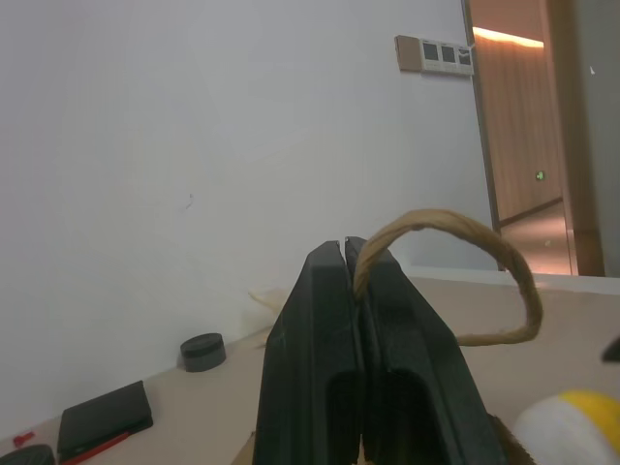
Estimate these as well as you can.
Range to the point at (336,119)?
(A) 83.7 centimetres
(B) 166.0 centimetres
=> (A)
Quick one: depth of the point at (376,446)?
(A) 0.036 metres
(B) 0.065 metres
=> (B)
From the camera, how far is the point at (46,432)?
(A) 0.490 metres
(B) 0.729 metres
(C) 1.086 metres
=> (A)
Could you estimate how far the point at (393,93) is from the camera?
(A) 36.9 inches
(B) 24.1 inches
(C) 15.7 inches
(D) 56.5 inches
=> (A)
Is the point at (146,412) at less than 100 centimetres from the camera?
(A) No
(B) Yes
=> (B)
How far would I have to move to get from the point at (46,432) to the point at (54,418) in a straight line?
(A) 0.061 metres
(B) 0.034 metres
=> (B)
